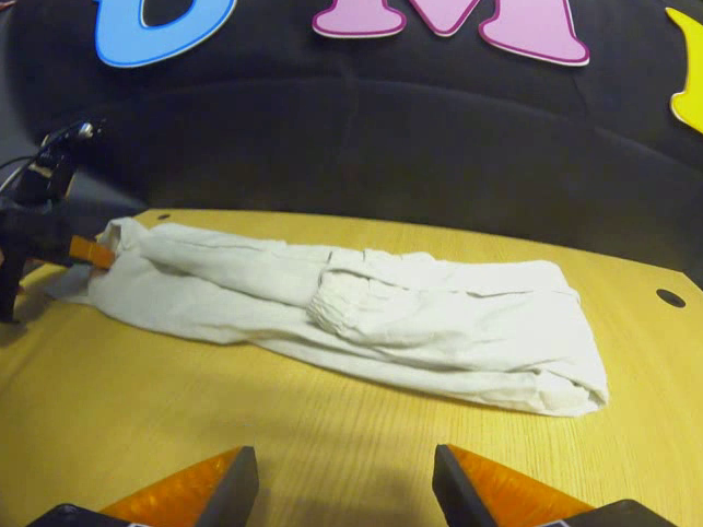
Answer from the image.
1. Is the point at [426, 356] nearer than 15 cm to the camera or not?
no
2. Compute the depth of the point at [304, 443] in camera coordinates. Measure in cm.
I'd estimate 19.6 cm.
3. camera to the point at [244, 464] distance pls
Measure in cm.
Its depth is about 11.7 cm.
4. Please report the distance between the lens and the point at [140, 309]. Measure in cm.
Looks like 31.2 cm.
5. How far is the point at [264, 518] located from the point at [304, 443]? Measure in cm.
Close to 6.5 cm.
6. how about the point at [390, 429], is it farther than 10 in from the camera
no
